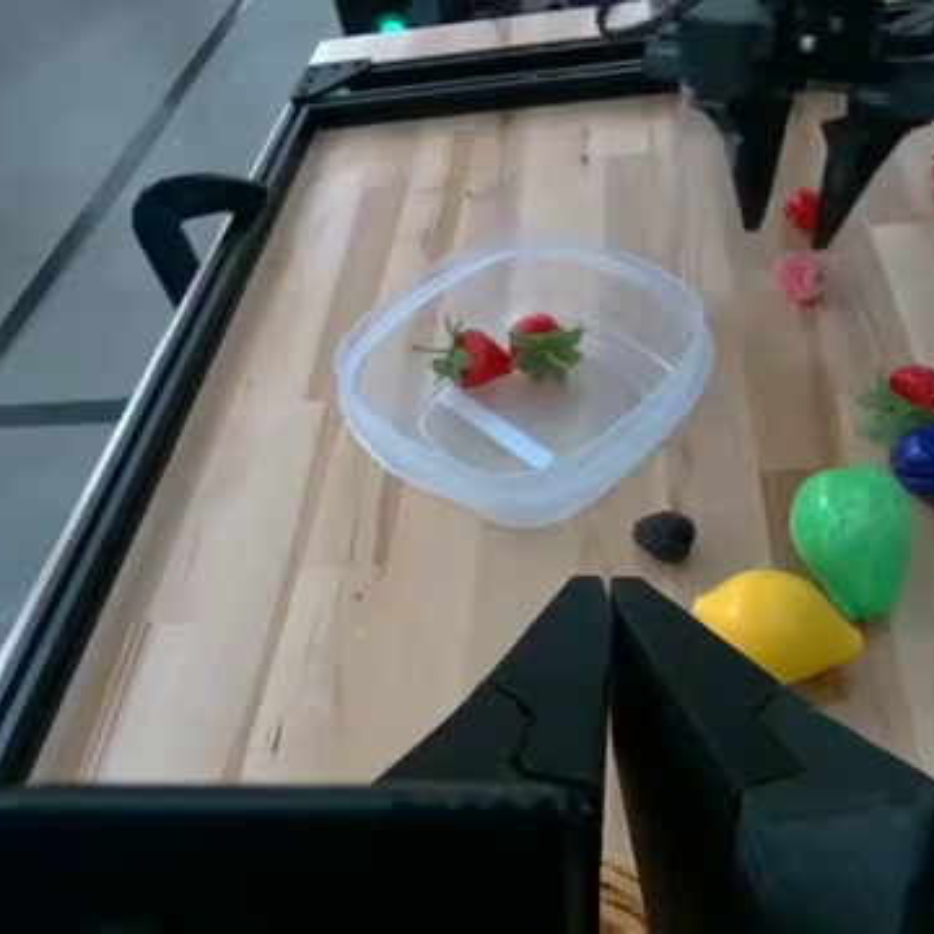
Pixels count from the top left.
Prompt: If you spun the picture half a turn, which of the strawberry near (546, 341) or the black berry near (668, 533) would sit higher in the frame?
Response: the black berry

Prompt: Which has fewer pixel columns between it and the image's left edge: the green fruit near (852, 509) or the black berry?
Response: the black berry

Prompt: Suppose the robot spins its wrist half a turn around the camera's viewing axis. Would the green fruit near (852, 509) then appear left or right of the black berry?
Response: left

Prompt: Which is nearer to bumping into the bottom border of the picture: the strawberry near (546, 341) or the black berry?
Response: the black berry

